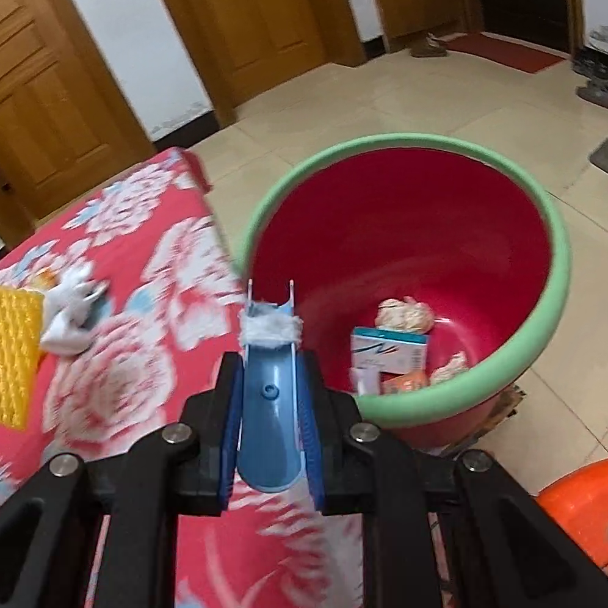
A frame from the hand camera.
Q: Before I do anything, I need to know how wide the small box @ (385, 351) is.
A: 4.9cm
